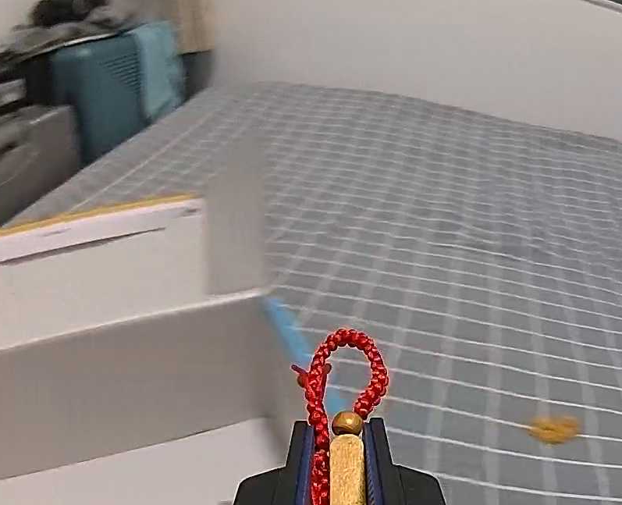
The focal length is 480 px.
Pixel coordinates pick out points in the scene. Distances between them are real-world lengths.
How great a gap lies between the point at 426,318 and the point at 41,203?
2.195 feet

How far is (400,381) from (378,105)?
2.888 feet

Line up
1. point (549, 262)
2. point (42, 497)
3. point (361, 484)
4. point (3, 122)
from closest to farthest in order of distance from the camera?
point (361, 484)
point (42, 497)
point (549, 262)
point (3, 122)

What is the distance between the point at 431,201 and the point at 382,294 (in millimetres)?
315

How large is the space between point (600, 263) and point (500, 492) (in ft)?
1.66

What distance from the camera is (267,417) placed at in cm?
36.6

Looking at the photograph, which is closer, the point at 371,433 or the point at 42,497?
the point at 371,433

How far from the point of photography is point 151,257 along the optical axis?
19.91 inches

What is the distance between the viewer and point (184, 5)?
110.1 cm

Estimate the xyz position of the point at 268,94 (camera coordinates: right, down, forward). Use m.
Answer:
(-0.113, -0.412, 1.201)

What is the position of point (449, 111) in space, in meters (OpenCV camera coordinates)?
(0.343, -0.365, 1.147)

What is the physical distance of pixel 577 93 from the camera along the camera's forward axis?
41.68 inches

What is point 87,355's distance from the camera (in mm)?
276

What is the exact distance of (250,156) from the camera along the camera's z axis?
36.61 inches

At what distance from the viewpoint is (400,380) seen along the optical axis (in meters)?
0.41

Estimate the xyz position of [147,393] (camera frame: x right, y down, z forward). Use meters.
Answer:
(-0.114, 0.095, 0.309)

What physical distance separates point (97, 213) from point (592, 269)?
2.225 ft

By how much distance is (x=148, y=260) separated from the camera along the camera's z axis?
19.88 inches

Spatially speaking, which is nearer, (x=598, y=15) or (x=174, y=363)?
(x=174, y=363)

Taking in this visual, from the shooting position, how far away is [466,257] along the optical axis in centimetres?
63.7

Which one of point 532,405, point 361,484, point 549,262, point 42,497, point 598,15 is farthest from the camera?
point 598,15

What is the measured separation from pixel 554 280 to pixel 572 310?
7.3cm

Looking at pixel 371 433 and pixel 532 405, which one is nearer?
pixel 371 433
